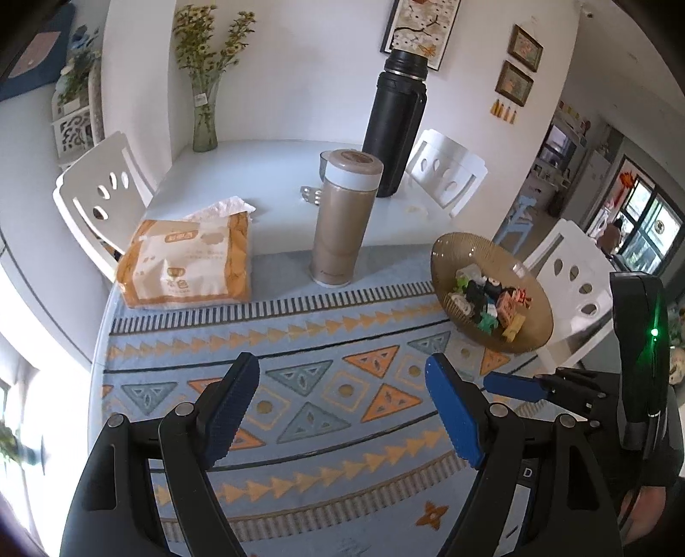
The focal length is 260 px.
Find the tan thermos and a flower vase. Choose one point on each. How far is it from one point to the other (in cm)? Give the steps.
Tan thermos: at (343, 219), depth ≈ 32.0 cm
Flower vase: at (204, 115), depth ≈ 65.1 cm
Difference across the image ≈ 65.7 cm
Depth difference = 65.1 − 32.0 = 33.1 cm
Distance = √(difference across the image² + depth difference²) = √(65.7² + 33.1²) = 73.6 cm
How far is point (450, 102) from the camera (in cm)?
88.6
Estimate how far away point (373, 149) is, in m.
0.566
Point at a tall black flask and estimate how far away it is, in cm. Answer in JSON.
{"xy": [395, 124], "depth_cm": 50.1}
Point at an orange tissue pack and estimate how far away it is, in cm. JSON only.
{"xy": [189, 263], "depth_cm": 29.6}
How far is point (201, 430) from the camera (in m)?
0.065
